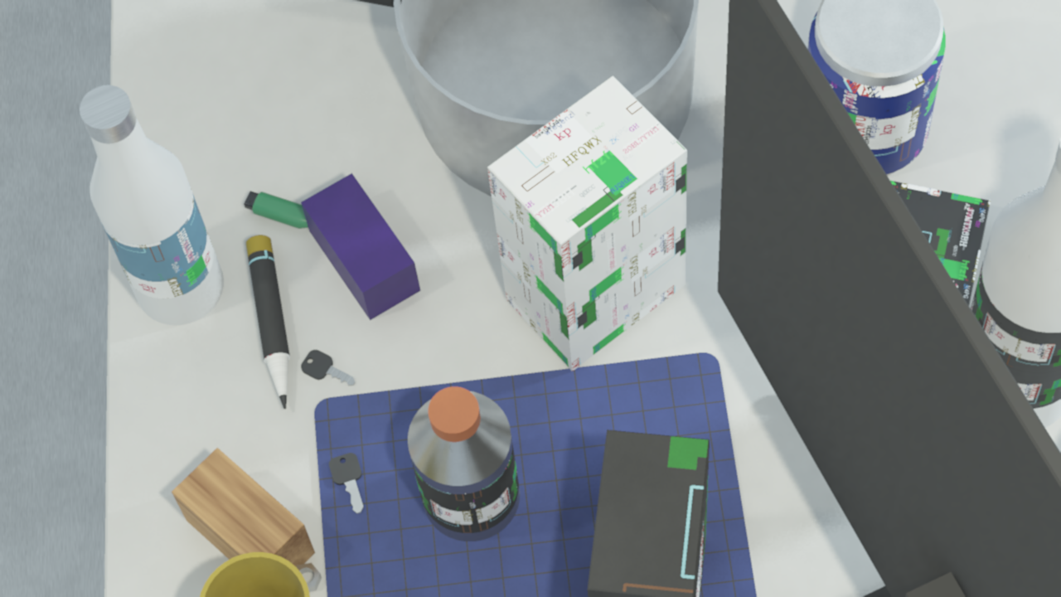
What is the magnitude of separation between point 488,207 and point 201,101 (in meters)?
0.223

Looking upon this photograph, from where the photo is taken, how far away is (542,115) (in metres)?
1.599

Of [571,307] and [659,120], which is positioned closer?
[571,307]

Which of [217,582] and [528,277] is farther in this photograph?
[528,277]

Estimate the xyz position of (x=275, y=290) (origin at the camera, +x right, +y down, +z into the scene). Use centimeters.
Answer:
(-17.0, -0.5, 153.8)

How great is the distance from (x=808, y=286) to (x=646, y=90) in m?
0.329

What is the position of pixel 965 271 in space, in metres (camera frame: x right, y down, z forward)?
(0.283, -0.018, 1.502)

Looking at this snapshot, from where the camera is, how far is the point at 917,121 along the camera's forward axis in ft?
4.969

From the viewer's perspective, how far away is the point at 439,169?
1589 millimetres

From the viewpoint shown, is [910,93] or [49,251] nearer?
[910,93]

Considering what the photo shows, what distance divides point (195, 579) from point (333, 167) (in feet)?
1.008

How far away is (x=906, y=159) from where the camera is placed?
155.5 centimetres

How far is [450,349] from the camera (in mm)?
1527

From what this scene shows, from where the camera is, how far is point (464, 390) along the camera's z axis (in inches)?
53.59

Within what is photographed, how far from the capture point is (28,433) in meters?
2.341

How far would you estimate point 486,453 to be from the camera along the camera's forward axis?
1.375 meters

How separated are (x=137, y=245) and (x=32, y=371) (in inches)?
38.24

